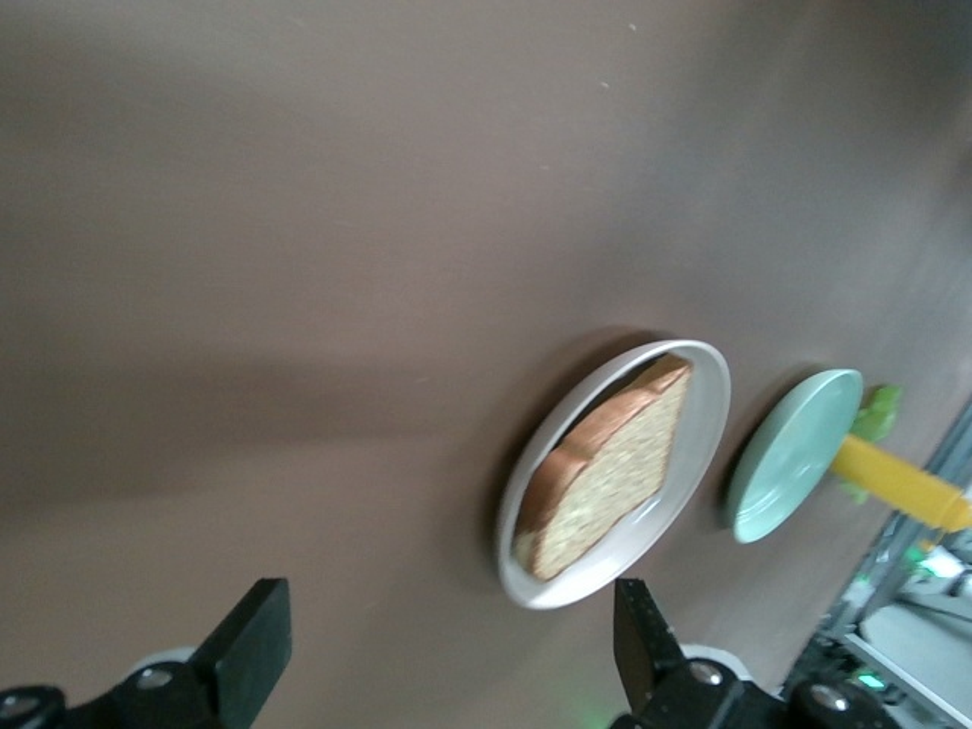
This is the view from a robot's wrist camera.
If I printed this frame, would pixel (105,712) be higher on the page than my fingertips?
No

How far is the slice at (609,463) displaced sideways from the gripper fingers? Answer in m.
Right 0.075 m

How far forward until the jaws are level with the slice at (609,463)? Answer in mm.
160 mm

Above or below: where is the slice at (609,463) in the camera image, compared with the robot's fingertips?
Above

